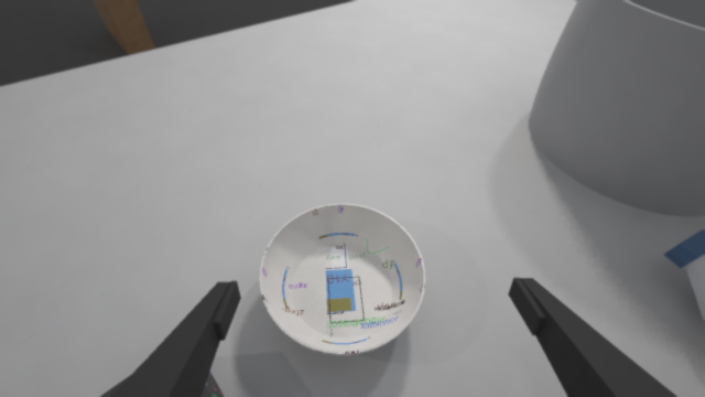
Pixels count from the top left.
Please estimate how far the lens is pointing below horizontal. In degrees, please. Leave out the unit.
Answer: 49
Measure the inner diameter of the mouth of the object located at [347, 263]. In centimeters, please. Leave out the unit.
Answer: 10.6
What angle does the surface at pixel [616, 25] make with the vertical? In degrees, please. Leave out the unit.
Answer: 0
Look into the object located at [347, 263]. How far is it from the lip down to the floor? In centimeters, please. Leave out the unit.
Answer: 2.8
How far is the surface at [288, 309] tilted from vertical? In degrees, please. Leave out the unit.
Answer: 45
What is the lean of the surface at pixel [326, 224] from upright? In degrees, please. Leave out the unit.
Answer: 33
